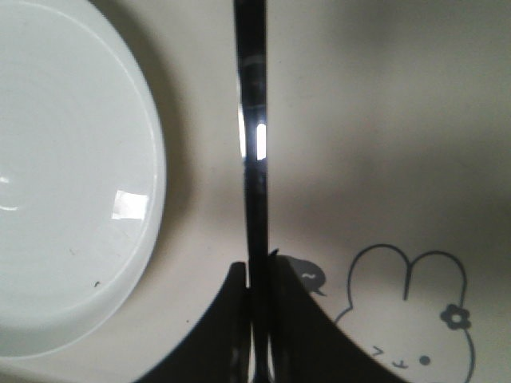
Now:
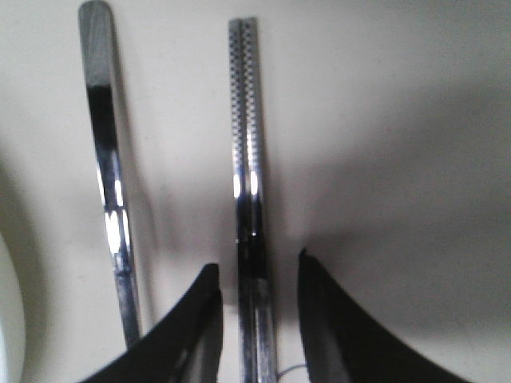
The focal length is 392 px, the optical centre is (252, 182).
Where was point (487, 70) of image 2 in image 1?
out of view
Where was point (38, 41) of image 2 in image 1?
out of view
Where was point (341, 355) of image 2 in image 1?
on the gripper
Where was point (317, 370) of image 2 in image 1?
on the gripper
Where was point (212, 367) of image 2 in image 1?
on the gripper
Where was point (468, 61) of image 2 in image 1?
out of view
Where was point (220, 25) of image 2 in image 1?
out of view
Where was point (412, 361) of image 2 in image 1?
on the gripper
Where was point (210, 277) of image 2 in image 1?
on the gripper
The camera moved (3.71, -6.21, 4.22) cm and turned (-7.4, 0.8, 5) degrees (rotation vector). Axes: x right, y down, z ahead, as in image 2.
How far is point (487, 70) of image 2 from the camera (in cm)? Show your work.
In image 1: out of view, so can't triangulate
Estimated depth ≈ 10.2 cm
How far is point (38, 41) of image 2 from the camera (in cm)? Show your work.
In image 1: out of view, so can't triangulate
Estimated depth ≈ 11.8 cm
